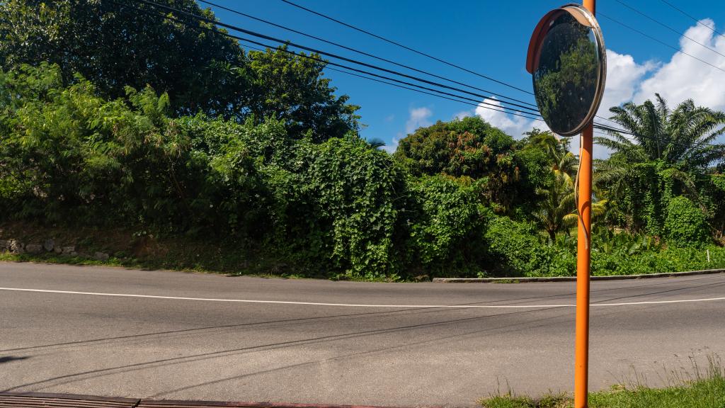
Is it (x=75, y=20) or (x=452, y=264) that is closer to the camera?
(x=452, y=264)

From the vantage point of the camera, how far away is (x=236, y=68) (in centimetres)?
2136

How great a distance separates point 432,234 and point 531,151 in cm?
1588

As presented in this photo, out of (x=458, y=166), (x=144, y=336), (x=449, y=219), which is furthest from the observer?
(x=458, y=166)

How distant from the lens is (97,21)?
18984 mm

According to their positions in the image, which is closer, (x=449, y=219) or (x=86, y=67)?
(x=449, y=219)

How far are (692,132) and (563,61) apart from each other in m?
30.7

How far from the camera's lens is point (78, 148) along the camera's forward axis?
1202 cm

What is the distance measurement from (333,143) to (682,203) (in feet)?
73.6

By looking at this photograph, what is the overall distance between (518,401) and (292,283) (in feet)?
24.7

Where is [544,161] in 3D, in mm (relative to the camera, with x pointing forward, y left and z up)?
(26266, -10840, 2505)

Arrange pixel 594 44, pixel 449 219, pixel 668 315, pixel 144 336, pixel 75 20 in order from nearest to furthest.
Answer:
pixel 594 44, pixel 144 336, pixel 668 315, pixel 449 219, pixel 75 20

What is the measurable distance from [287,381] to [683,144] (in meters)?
31.0

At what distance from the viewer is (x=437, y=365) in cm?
509

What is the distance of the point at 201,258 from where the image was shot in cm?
1247

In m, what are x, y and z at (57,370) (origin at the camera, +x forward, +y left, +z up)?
(4.65, 3.21, -1.76)

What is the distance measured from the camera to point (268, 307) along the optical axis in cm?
790

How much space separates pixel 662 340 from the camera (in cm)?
640

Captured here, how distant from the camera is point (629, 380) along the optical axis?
4.66 meters

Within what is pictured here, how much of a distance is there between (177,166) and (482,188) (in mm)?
14974

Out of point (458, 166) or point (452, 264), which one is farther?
point (458, 166)

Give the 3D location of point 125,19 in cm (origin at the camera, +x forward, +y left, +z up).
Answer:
(1955, 1048, 816)

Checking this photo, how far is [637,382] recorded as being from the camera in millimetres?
4582
